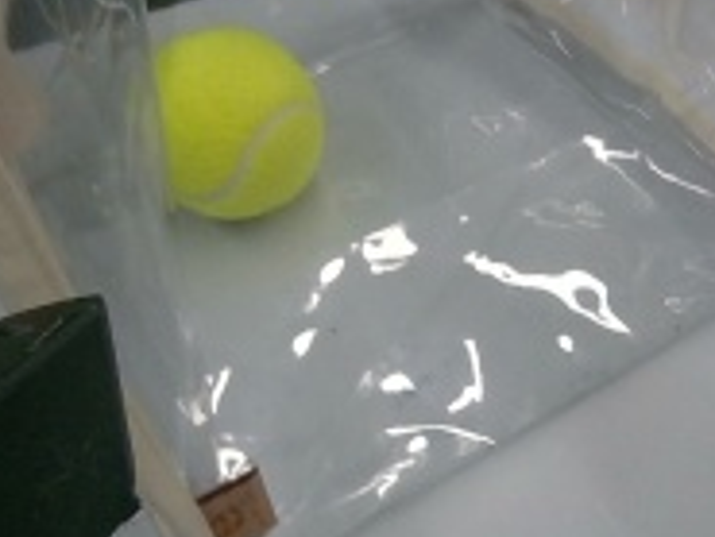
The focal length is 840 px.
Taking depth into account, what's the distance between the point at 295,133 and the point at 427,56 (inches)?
Approx. 4.3 inches
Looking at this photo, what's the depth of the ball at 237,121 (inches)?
Approx. 11.5 inches
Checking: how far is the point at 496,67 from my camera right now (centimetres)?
Approx. 37.6 centimetres
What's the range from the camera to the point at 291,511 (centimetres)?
Approx. 26.3 centimetres
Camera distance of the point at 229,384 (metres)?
Approx. 0.296 metres
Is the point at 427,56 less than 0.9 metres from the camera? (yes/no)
Yes
